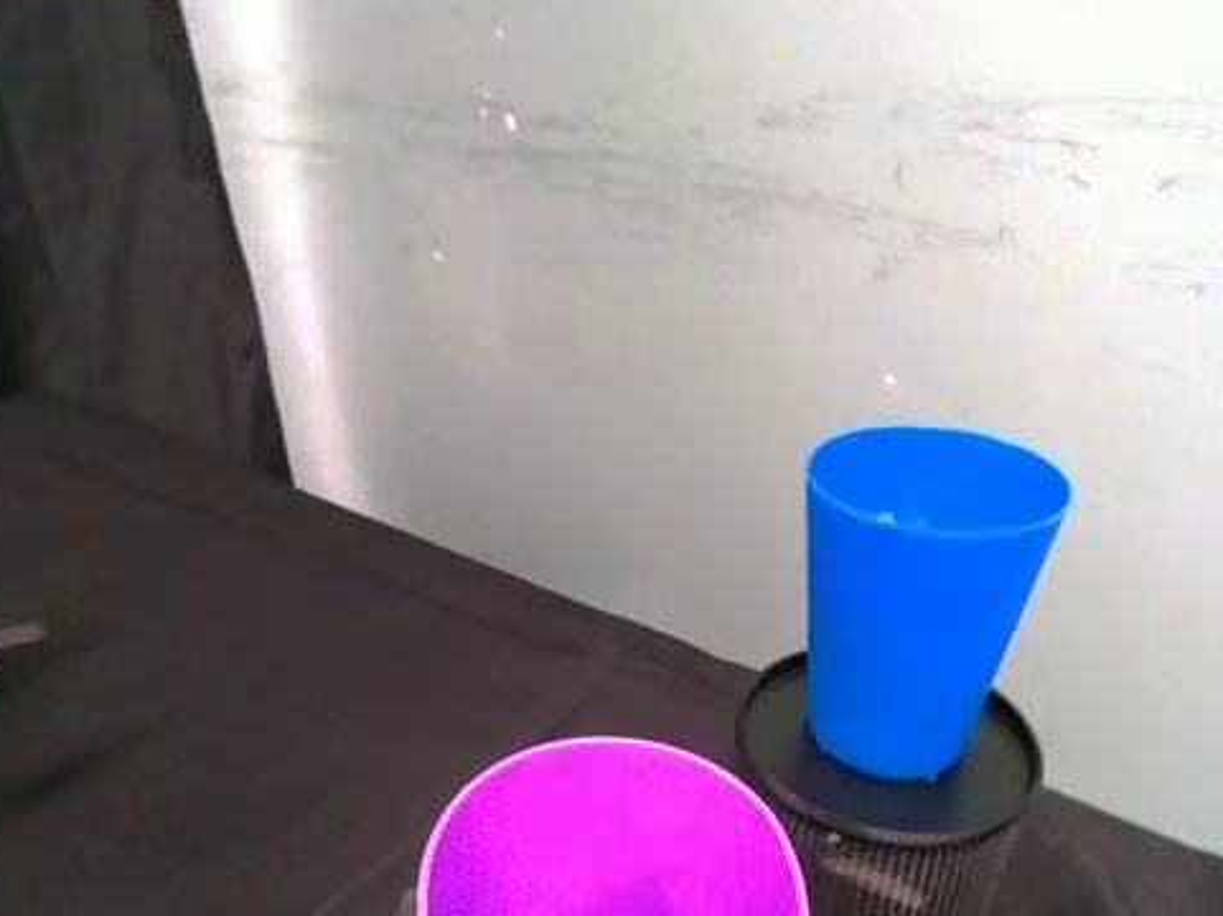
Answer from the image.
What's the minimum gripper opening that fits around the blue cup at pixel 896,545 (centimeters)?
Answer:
5.3 centimeters
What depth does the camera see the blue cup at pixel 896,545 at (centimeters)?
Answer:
23.1 centimeters
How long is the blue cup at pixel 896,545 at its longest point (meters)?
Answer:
0.097 meters
